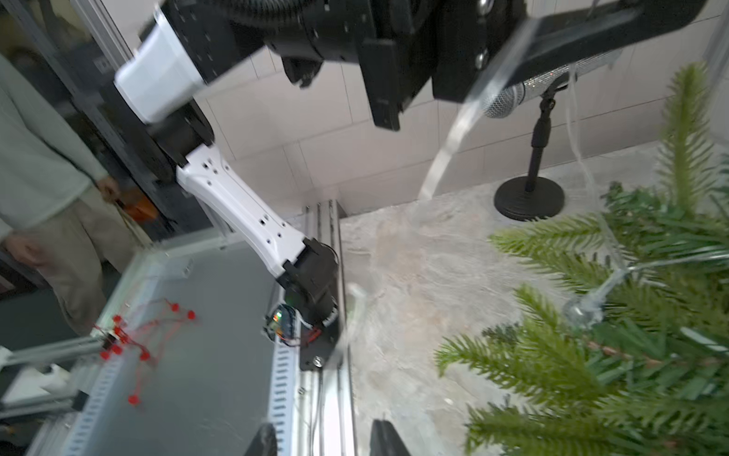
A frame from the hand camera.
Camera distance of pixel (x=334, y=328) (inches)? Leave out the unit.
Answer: 21
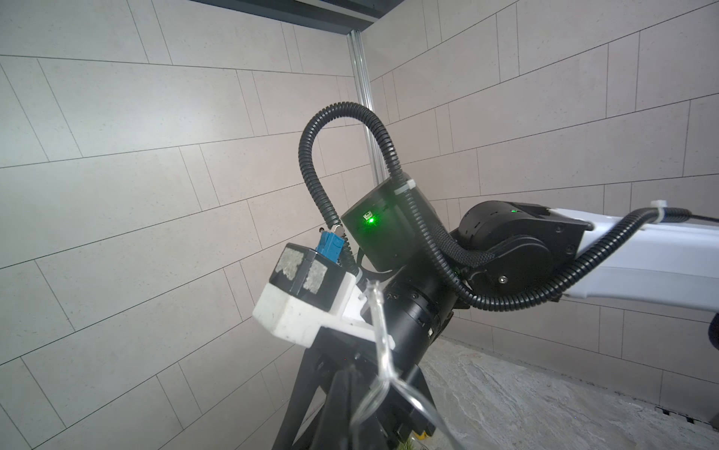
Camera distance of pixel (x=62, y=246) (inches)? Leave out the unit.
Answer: 16
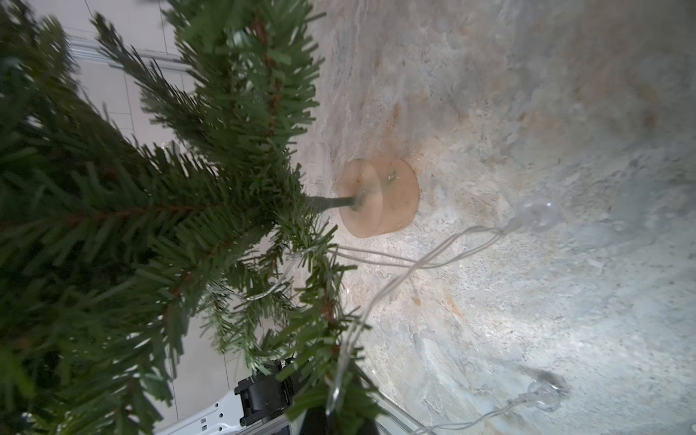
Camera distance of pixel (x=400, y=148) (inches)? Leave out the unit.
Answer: 10
